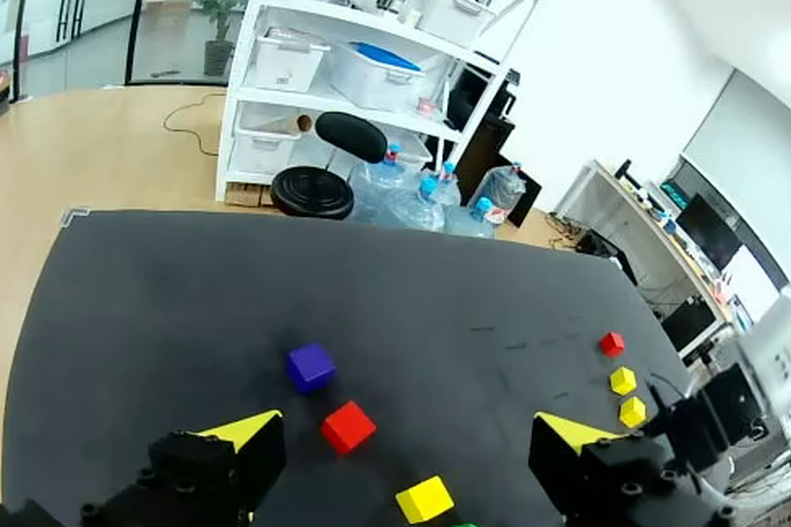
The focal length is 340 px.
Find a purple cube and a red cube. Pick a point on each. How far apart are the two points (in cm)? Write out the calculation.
Purple cube: at (310, 367), depth ≈ 26.9 cm
Red cube: at (349, 427), depth ≈ 24.8 cm
Gap across the image ≈ 5.5 cm
Depth gap = 26.9 - 24.8 = 2.1 cm
Distance = √(gap across the image² + depth gap²) = √(5.5² + 2.1²) = 5.9 cm
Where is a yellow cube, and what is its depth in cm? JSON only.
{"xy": [425, 500], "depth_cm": 22.8}
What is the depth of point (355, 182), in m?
1.385
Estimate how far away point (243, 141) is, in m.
1.255
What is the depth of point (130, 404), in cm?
19.7
